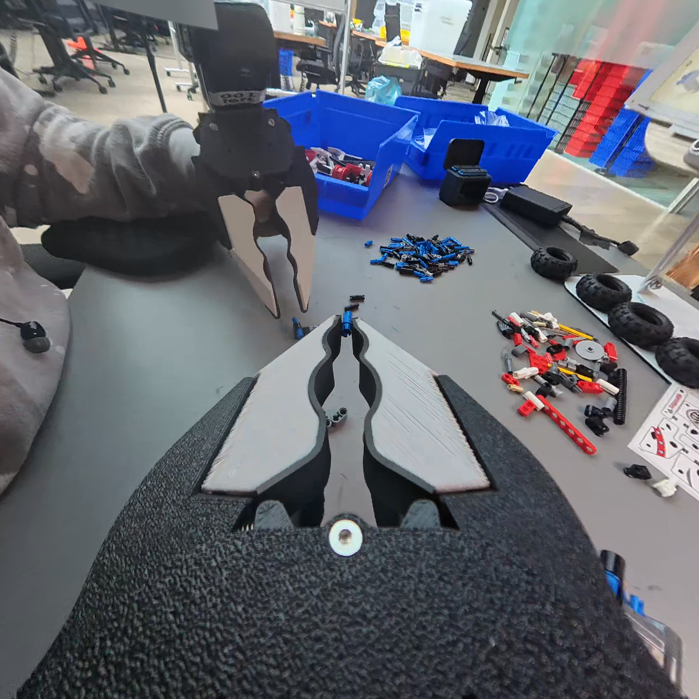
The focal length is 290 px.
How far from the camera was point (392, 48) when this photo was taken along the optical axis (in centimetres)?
232.4

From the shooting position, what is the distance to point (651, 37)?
2995 mm

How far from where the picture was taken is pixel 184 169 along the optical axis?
0.291 meters

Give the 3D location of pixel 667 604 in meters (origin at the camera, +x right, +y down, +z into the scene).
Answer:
(0.183, 0.147, 0.169)

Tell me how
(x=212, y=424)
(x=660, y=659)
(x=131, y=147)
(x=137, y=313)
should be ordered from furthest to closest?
(x=131, y=147) > (x=137, y=313) > (x=660, y=659) > (x=212, y=424)

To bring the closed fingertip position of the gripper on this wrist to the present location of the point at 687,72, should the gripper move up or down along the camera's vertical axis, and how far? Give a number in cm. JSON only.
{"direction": "up", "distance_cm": 25.8}

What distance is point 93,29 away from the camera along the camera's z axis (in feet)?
10.768

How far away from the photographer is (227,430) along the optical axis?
0.077 metres

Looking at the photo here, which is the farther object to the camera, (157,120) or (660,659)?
(157,120)

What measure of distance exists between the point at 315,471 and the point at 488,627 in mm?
41

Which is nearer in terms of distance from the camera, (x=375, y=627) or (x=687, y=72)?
(x=375, y=627)

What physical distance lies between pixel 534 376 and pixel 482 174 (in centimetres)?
40.8

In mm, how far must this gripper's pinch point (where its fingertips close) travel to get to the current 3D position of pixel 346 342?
124

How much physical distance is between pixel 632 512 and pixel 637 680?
0.235m

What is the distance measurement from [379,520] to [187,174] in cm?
35.2

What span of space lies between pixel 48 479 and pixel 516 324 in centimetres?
40.3

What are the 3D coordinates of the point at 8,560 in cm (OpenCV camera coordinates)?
(-17.2, 10.6, 14.8)

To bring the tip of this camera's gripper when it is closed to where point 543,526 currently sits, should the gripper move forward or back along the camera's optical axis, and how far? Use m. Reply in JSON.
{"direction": "back", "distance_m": 0.095}

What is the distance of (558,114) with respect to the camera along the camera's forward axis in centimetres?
411.1

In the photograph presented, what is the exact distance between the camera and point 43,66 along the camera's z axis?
3.079 m

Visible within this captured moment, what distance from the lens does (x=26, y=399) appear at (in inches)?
7.29

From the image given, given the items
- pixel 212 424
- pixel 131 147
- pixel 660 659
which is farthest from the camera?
pixel 131 147

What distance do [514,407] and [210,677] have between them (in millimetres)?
265

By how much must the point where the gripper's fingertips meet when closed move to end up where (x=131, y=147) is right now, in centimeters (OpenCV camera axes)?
(-21.8, -18.7, 14.0)

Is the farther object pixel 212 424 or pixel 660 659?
pixel 660 659

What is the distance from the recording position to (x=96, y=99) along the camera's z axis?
297.1 cm

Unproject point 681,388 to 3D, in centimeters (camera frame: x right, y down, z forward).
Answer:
(32.1, 3.7, 28.3)
